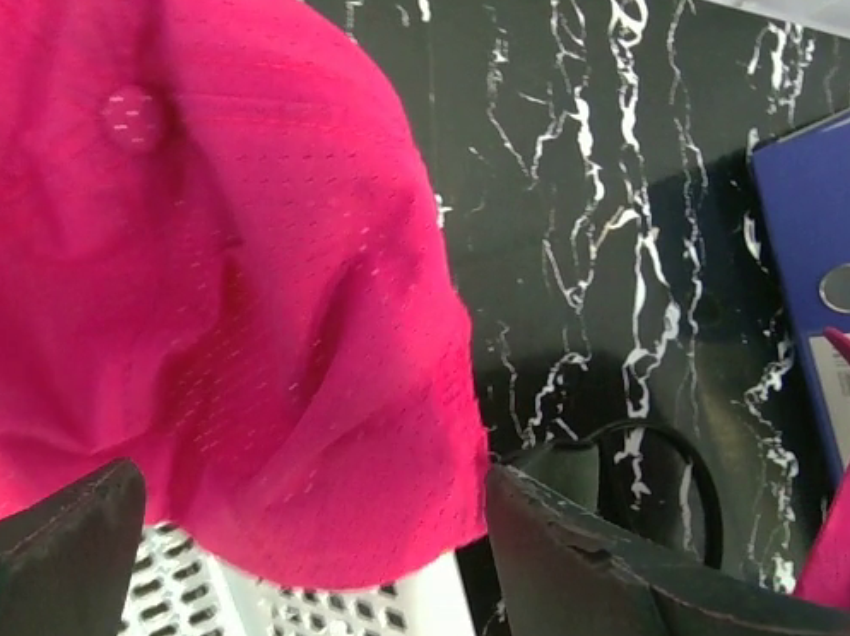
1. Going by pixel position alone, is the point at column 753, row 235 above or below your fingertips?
above
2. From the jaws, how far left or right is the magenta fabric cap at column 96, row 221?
left by 5.8 cm
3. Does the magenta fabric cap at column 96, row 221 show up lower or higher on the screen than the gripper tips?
higher
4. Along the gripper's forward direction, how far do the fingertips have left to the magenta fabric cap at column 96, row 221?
6.4 cm
